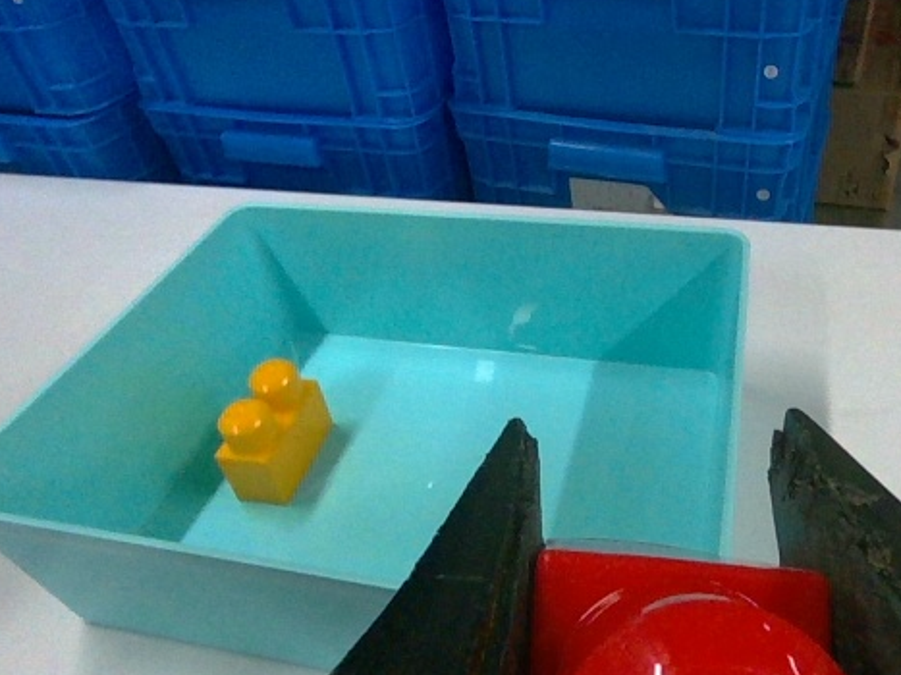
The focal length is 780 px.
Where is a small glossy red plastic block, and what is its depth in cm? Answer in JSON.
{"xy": [674, 666], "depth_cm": 6.5}
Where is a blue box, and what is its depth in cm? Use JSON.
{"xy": [29, 41], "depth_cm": 69.4}
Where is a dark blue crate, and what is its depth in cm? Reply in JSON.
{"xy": [218, 145], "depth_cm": 75.3}
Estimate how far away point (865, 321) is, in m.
0.512
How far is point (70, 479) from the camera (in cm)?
37.5
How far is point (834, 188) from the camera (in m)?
1.037
